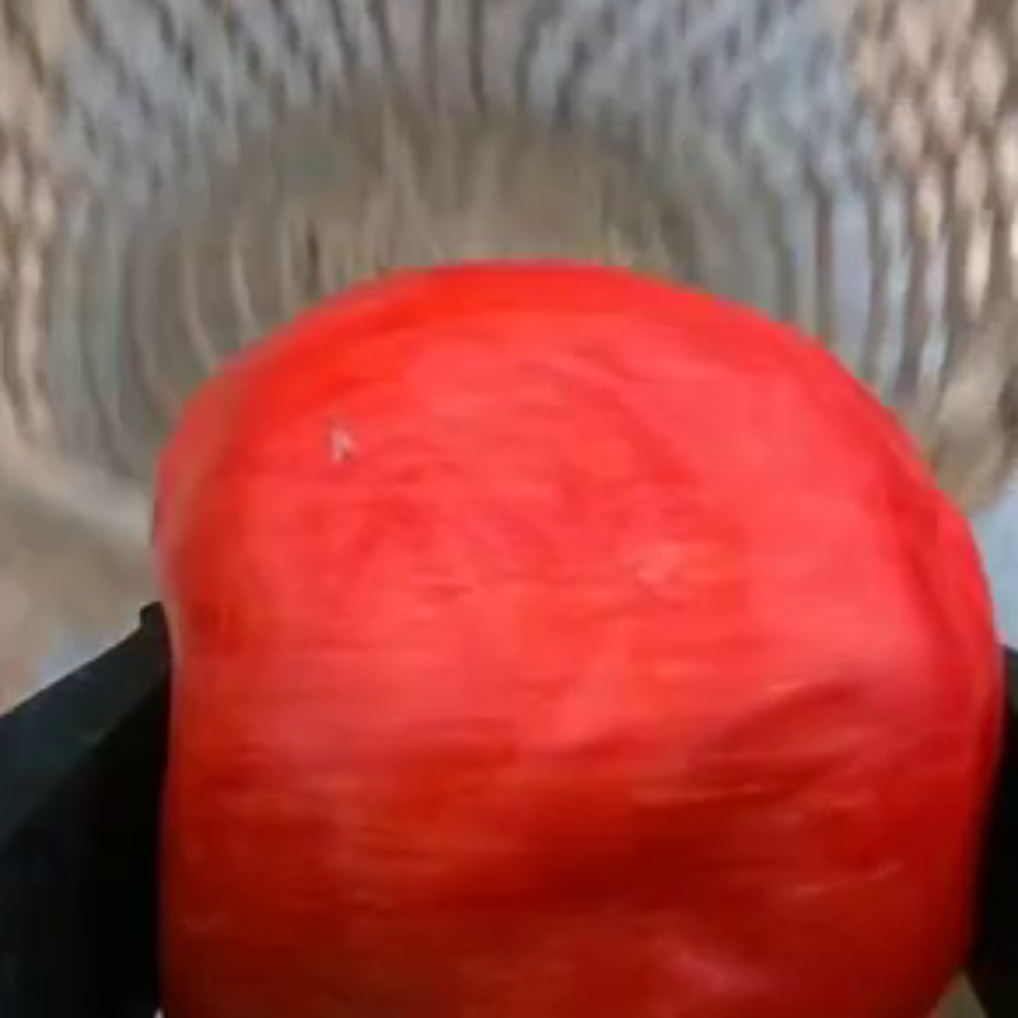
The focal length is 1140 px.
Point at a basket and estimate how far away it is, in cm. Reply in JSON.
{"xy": [498, 134], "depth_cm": 47.4}
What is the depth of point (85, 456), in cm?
38.6
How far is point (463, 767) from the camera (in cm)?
6.8
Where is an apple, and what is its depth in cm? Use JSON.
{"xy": [575, 676], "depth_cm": 7.0}
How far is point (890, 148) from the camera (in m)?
0.391
